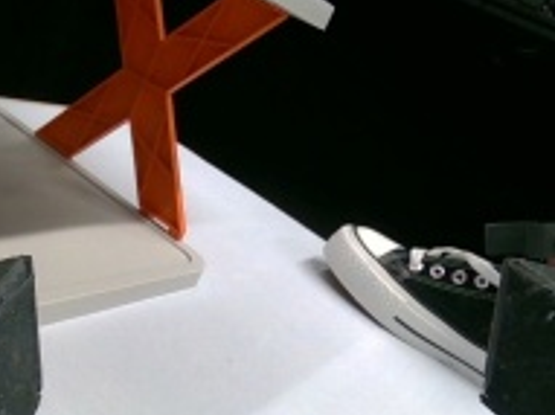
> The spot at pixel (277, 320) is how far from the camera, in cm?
39.4
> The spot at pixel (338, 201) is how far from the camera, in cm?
145.8
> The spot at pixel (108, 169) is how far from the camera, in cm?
50.2
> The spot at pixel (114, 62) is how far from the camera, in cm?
168.1
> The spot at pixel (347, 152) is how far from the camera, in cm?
144.5
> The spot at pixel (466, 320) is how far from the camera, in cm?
47.4
